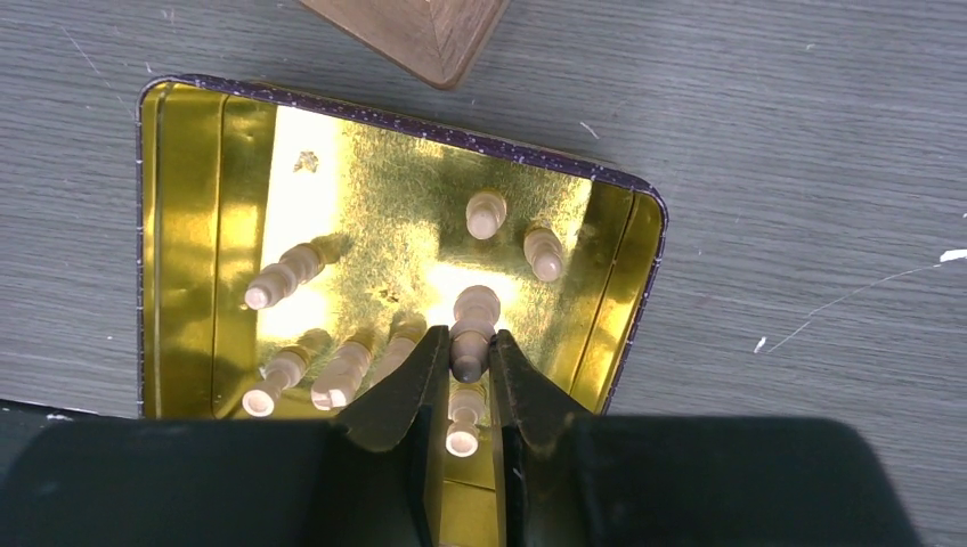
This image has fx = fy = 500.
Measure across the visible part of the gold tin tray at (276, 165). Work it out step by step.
True size ≈ 17.3 cm
Edges: (140, 246), (663, 246)
Size in the image = 663 - 140 = 523 px
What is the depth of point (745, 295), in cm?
21.5
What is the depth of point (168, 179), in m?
0.170
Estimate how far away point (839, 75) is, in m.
0.184
